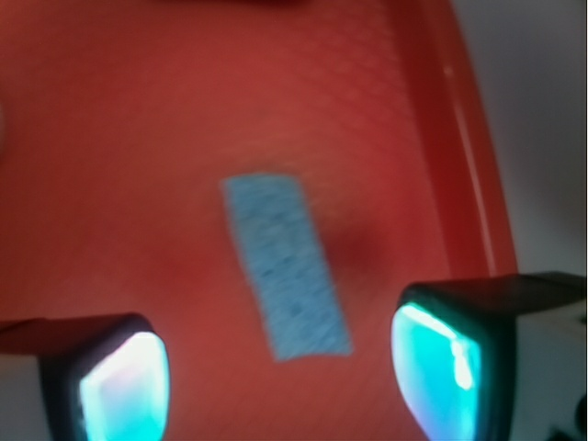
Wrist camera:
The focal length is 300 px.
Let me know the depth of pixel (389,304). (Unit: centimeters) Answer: 12.3 centimeters.
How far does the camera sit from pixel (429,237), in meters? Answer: 0.123 meters.
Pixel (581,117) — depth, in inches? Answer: 4.8 inches.
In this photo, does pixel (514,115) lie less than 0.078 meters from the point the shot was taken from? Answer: No.
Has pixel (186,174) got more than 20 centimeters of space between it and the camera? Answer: No.
